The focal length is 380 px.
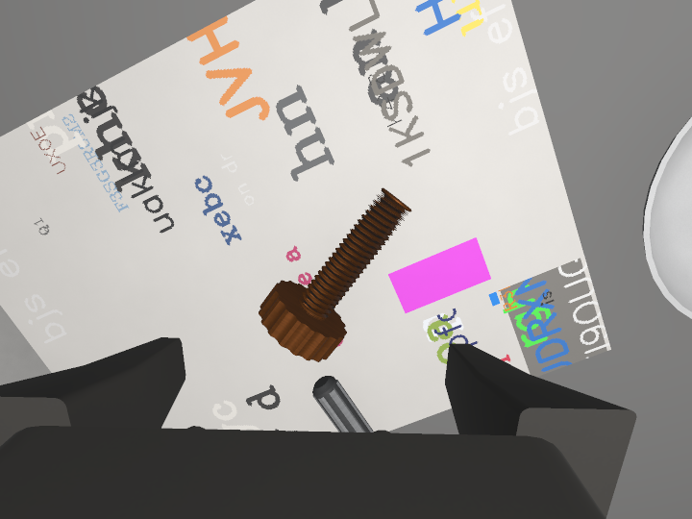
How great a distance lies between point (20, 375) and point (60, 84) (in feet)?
1.670

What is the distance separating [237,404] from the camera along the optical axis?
0.256 m

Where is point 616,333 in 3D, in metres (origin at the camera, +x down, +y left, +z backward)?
(0.047, -0.172, -0.242)

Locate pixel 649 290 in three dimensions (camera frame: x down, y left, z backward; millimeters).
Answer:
(19, -186, -233)

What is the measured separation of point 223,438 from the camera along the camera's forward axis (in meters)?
0.062

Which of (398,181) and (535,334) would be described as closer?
(398,181)

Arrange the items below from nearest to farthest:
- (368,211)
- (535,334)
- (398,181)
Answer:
(368,211), (398,181), (535,334)

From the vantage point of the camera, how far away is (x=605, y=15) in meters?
0.192

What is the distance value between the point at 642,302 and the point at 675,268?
1.11 inches

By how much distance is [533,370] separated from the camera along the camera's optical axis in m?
0.248

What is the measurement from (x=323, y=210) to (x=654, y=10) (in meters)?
0.196

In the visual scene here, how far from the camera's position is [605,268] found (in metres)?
0.230

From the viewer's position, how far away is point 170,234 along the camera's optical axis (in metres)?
0.224

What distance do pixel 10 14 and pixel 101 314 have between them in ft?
0.545

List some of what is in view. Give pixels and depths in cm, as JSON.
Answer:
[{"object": "screwdriver", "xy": [339, 406], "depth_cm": 23.6}, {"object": "bolt", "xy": [312, 308], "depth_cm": 20.0}]

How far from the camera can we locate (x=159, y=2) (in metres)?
0.191

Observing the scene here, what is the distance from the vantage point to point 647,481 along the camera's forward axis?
0.274 meters

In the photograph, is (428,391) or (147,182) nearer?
(147,182)
